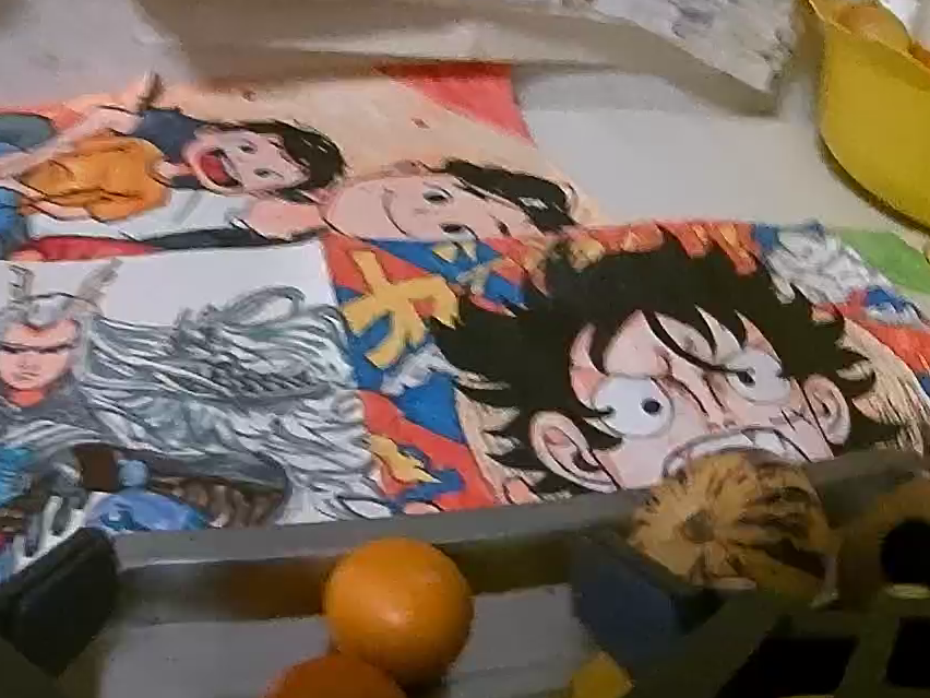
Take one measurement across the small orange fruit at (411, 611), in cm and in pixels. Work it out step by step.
Actual size: about 3.4 cm
Edge pixels: (334, 569), (465, 640)
Size in pixels = sqrt((465 - 334)^2 + (640 - 569)^2) = 149 px
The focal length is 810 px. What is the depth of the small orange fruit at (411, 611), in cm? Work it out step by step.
Depth = focal length * actual size / size in pixels = 810 * 3.4 / 149 = 18.5 cm
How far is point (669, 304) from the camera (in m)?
0.305
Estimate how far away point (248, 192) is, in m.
0.366
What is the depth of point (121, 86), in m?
0.420
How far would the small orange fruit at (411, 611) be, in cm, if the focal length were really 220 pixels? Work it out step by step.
Depth = focal length * actual size / size in pixels = 220 * 3.4 / 149 = 5.0 cm
